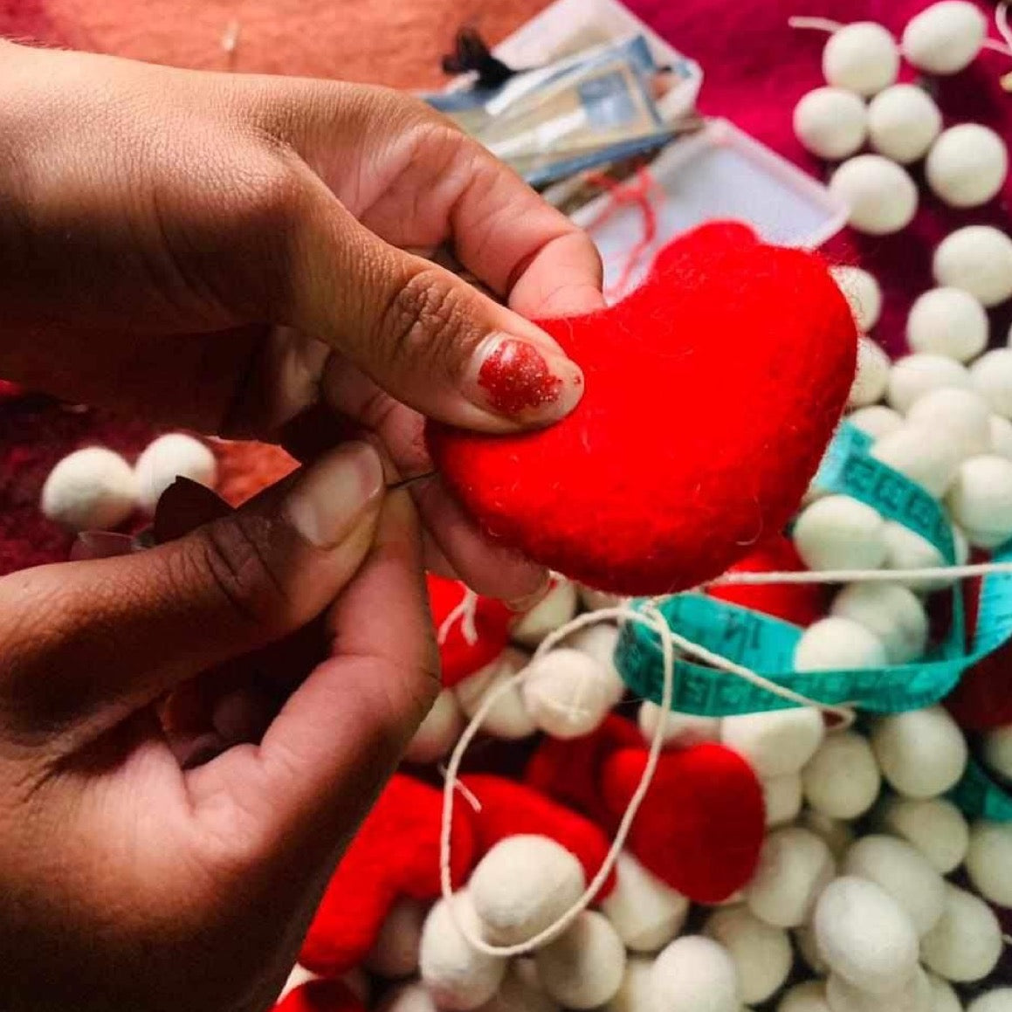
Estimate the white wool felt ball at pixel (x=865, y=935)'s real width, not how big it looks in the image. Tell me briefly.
23 mm, roughly.
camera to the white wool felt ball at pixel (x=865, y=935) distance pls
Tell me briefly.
Somewhere near 324 mm.
